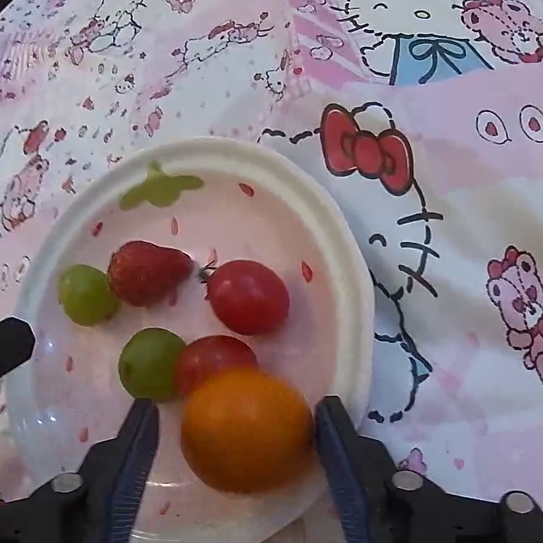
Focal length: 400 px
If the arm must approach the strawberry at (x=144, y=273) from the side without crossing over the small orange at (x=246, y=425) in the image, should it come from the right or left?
left

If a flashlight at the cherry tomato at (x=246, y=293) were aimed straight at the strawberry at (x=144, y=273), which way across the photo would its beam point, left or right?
left

